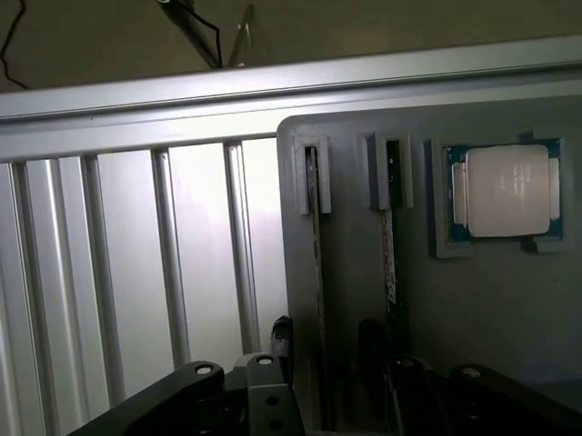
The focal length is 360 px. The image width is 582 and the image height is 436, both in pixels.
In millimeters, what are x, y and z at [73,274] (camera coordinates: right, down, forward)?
(-120, 29, 197)

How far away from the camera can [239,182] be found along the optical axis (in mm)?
192

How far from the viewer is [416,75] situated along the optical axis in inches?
7.16

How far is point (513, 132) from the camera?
0.553ft

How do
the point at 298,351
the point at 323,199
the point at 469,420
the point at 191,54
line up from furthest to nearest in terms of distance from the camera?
the point at 191,54 → the point at 298,351 → the point at 323,199 → the point at 469,420

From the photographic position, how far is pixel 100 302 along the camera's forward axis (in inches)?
7.82

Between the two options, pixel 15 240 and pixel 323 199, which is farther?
pixel 15 240

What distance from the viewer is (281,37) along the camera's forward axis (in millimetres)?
1052

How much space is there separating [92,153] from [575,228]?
0.250 m

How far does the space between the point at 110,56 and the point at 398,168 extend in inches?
47.08

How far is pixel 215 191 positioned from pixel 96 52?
1.157 m

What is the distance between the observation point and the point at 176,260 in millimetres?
196

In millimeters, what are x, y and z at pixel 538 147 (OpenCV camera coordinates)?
(113, -34, 161)

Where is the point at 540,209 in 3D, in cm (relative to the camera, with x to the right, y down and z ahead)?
(11.5, -0.6, 16.3)

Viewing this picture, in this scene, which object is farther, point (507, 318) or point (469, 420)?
point (507, 318)

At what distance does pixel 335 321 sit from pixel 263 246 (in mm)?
53

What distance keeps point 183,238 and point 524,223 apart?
0.553ft

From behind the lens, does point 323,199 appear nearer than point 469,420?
No

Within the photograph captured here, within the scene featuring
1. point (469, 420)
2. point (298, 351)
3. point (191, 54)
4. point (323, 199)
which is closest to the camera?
point (469, 420)

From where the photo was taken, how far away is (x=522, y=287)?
17.7 centimetres

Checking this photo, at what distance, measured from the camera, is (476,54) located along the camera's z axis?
18.0cm

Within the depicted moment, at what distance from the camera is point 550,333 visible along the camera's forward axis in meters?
0.179

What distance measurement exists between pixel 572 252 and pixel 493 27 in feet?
3.712
